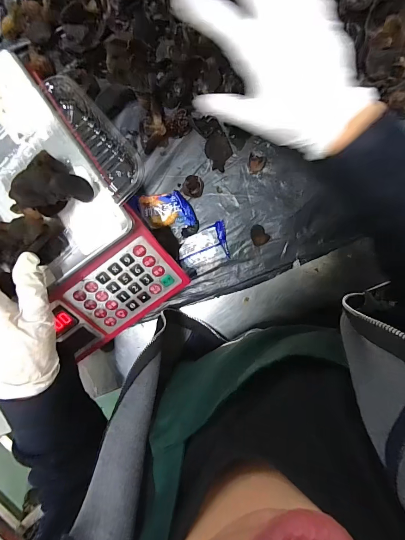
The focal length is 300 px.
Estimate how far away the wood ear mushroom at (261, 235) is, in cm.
40.2
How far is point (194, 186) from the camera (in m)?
0.39
